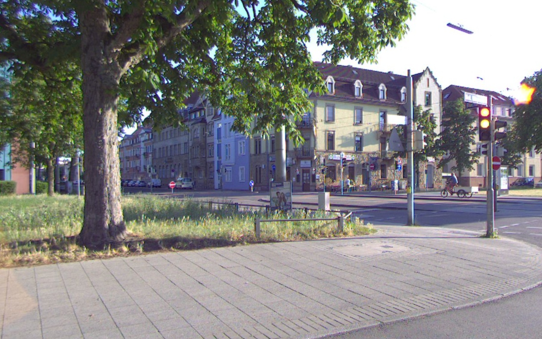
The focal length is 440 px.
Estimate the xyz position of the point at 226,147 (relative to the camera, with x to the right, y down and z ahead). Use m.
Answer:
(-6.99, -3.48, 72.56)

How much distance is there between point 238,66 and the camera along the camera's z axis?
11.6 meters

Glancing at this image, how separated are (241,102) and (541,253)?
811 cm

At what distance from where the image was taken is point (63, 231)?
27.5 ft

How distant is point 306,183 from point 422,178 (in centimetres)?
1991

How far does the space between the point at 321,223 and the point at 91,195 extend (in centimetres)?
473

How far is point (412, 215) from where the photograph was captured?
16.2 m

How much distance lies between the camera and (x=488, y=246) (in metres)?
8.55

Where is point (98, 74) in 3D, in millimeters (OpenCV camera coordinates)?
(-2930, -1557, 7847)

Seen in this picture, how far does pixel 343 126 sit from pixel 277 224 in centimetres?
4842

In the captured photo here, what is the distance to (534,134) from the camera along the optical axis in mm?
55109

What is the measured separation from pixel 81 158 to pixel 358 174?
53.0 meters

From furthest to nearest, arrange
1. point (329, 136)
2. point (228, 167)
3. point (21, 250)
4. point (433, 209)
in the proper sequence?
point (228, 167) > point (329, 136) > point (433, 209) > point (21, 250)

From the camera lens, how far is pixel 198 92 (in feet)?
42.6

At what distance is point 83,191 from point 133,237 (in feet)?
3.66

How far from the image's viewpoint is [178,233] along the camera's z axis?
8.34m

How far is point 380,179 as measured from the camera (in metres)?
60.4

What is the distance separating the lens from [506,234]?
35.6 feet

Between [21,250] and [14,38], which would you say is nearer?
[21,250]

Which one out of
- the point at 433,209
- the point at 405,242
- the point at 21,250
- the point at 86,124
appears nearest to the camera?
the point at 21,250

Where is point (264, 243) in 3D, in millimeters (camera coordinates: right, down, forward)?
(-110, 1337, 8371)

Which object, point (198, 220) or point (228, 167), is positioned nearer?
point (198, 220)

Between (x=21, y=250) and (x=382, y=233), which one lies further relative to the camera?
(x=382, y=233)
